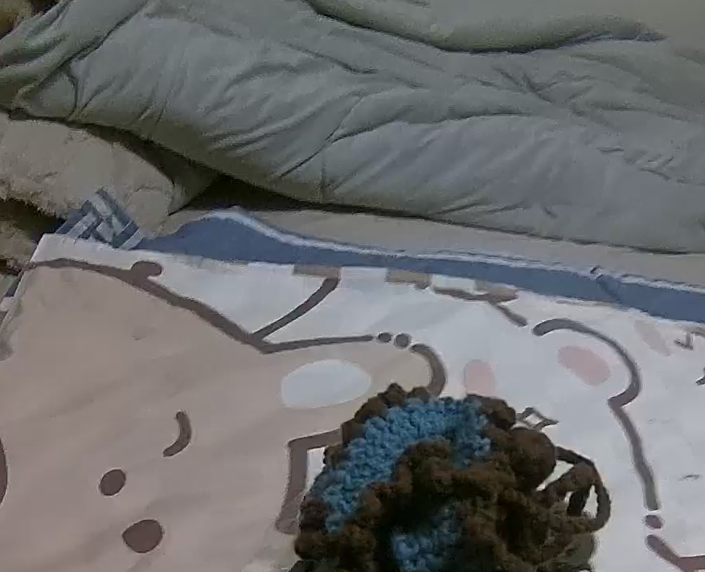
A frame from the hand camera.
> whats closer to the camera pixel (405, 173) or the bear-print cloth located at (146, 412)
The bear-print cloth located at (146, 412).
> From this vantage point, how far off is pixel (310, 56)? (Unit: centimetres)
71.5 centimetres.
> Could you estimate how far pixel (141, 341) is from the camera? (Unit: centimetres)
44.2 centimetres.
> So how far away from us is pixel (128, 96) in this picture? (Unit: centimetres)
56.2 centimetres.
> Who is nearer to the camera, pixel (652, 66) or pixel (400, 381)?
Pixel (400, 381).
